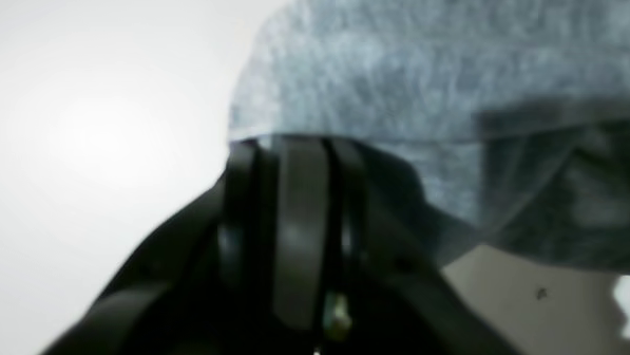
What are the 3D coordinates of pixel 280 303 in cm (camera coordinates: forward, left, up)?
(9.5, 0.6, -2.1)

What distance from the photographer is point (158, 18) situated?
0.973ft

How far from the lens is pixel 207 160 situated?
286mm

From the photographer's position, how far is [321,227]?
0.10 metres

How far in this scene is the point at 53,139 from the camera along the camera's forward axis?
0.34m

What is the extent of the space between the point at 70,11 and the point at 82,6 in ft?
0.03

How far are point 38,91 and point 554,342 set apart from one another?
0.31m

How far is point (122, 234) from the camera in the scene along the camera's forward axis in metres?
0.31

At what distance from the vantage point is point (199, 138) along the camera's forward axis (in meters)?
0.29

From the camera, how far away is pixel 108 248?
1.040 feet

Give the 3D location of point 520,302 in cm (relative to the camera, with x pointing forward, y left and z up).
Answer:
(22.1, -7.8, -4.8)

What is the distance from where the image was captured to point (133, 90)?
0.31m

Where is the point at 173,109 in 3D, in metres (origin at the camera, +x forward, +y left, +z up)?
(0.295, 0.073, 0.034)

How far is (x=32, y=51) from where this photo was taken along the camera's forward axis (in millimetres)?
342
